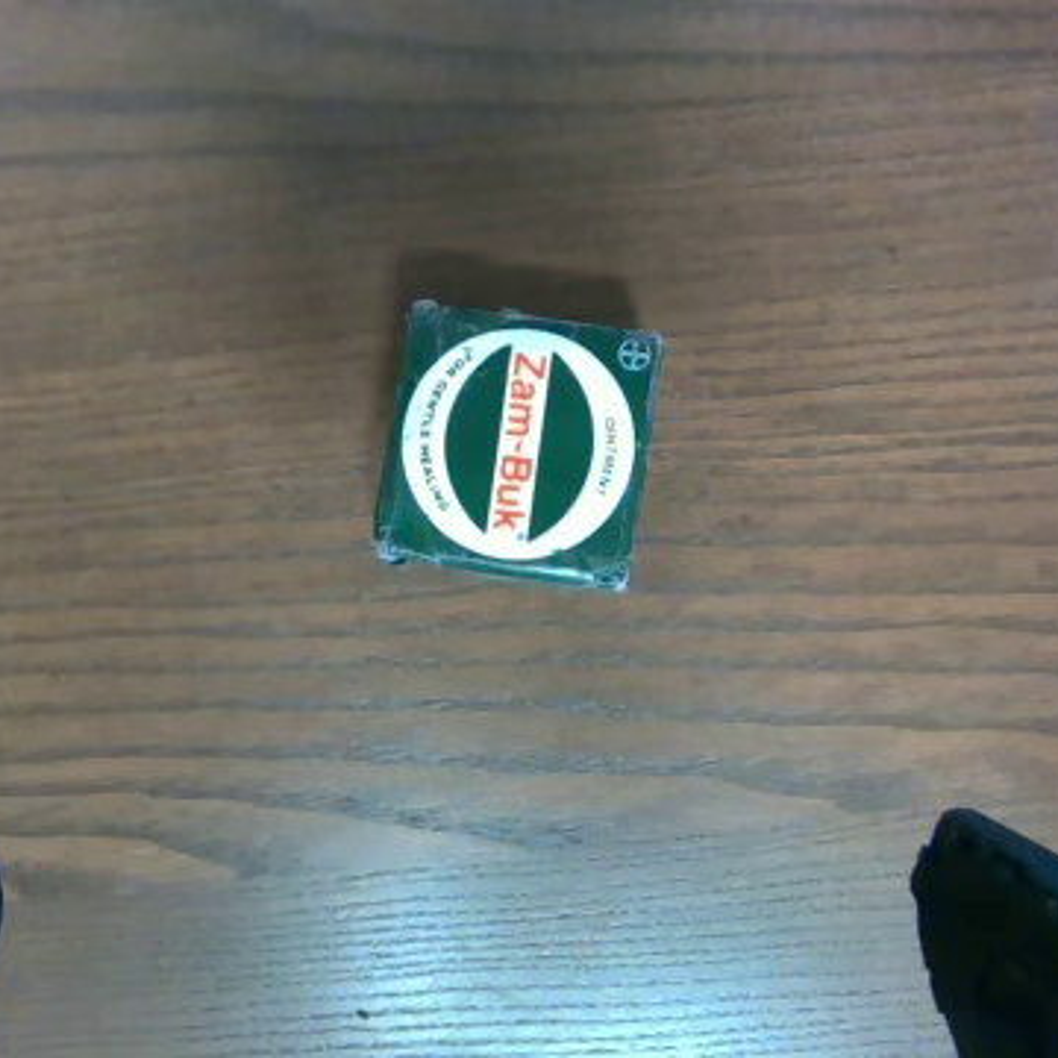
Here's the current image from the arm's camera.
width of the teal packet @ x=515, y=468 in metres? Maybe 0.06 metres.
